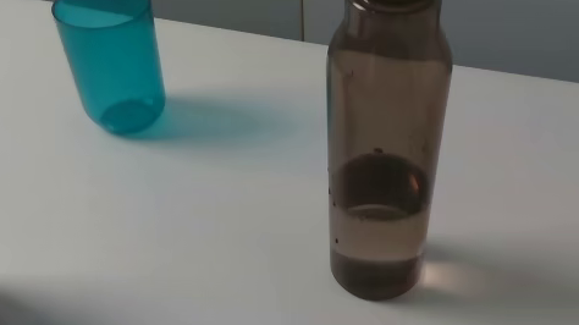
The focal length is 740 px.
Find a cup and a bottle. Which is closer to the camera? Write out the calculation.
Cup: at (101, 17), depth ≈ 56.3 cm
Bottle: at (390, 54), depth ≈ 34.2 cm
Comparison: 34.2 < 56.3
Answer: bottle
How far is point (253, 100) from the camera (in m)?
0.620
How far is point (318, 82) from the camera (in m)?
0.643
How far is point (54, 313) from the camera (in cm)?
45.8
